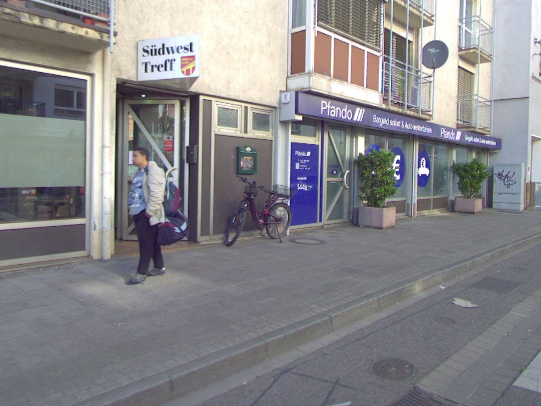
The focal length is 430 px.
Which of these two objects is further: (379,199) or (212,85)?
(379,199)

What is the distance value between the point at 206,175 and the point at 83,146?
7.77 feet

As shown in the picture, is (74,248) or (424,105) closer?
(74,248)

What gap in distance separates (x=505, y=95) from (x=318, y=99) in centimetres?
1392

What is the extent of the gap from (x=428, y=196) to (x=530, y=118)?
7.38m

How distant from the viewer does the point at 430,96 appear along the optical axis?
14.9 m

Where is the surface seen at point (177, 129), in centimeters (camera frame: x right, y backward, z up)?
(-162, -738, 123)

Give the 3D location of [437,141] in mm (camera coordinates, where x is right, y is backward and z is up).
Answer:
(6177, -17109, 2245)

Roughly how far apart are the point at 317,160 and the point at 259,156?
203 cm

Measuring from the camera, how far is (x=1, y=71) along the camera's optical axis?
557 cm

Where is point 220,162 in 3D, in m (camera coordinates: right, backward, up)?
(-0.92, -7.86, 0.71)

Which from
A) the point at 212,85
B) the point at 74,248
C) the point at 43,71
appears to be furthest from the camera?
the point at 212,85

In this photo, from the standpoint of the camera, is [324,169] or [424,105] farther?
[424,105]

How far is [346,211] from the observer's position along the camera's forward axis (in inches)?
446

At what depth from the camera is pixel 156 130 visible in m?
8.67

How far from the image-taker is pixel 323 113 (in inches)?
368

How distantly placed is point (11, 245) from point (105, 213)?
4.23 feet

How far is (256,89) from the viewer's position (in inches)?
331

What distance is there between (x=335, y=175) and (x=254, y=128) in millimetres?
3243

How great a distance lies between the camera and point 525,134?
1938cm

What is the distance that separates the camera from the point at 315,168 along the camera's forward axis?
33.6ft

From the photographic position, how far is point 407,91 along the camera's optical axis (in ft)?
39.4

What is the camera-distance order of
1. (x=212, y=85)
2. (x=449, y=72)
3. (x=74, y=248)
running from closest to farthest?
(x=74, y=248) → (x=212, y=85) → (x=449, y=72)
